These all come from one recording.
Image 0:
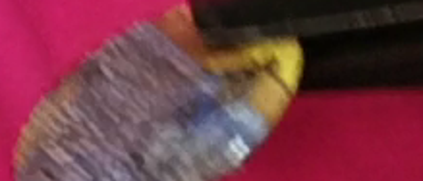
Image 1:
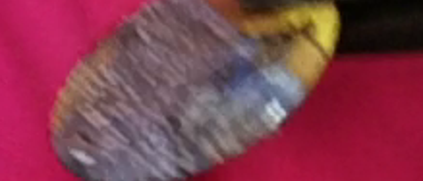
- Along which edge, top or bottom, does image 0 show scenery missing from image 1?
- top
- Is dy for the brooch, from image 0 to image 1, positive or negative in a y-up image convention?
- positive
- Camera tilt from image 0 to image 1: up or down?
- down
